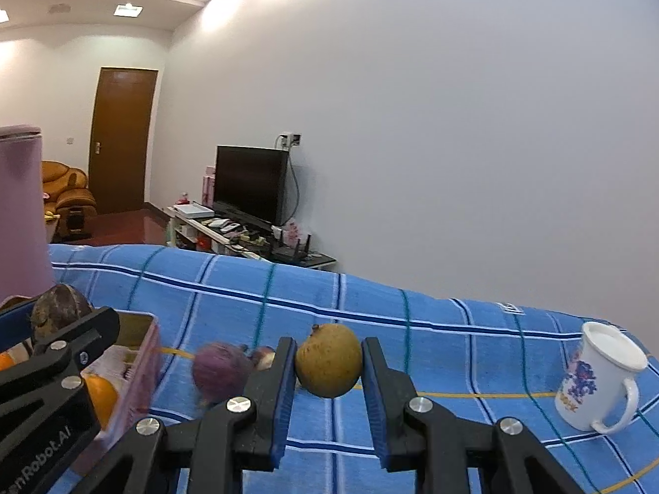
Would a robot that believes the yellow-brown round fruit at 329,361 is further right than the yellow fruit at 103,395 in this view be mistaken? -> no
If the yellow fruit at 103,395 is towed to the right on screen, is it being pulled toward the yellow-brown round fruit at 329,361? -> yes
